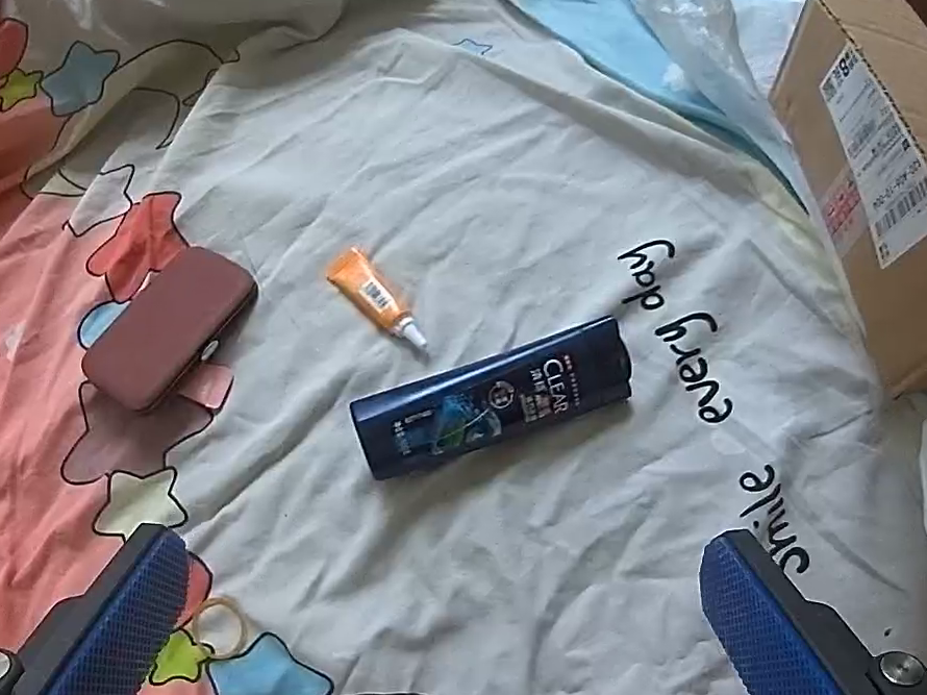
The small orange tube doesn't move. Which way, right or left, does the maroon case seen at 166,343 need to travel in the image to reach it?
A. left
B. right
B
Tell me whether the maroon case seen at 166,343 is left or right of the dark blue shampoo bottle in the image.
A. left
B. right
A
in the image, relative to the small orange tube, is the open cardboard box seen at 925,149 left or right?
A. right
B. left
A
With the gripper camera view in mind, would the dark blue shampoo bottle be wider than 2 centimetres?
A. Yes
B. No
A
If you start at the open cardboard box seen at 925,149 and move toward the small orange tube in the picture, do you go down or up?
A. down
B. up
A
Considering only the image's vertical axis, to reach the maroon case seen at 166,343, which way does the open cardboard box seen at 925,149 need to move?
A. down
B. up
A
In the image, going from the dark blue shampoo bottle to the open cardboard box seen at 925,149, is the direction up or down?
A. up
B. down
A
